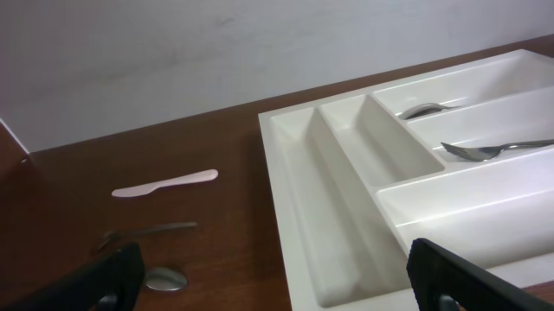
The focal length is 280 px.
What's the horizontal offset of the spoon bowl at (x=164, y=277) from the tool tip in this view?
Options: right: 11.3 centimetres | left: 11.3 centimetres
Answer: left: 11.3 centimetres
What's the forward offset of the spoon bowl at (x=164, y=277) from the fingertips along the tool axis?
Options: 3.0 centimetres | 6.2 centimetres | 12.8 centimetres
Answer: 12.8 centimetres
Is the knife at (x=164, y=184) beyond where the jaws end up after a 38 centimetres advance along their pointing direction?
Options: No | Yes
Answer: No
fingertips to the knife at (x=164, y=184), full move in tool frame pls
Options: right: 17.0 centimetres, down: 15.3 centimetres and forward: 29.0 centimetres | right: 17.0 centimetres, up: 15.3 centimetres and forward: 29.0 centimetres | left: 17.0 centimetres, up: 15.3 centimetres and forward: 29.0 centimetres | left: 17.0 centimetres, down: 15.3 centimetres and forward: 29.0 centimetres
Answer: left: 17.0 centimetres, down: 15.3 centimetres and forward: 29.0 centimetres
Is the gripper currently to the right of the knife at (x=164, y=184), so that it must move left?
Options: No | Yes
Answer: Yes
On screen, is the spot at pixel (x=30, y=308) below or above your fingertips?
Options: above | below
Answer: below
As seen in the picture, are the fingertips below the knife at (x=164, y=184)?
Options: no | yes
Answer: yes
